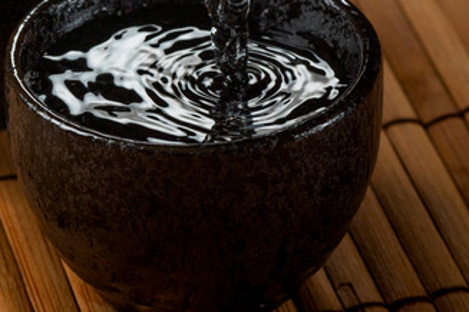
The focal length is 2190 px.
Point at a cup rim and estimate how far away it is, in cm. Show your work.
Position in the image: (237, 145)
Edge pixels: (7, 67), (380, 73)
Apparent span = √((380 - 7)² + (73 - 67)²) = 373 px
True span ≈ 5.3 cm
Depth = focal length · true span / apparent span = 2190 · 5.3 / 373 = 31.1 cm
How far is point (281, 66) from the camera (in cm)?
33.8
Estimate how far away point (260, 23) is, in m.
0.346
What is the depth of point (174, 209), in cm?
30.3
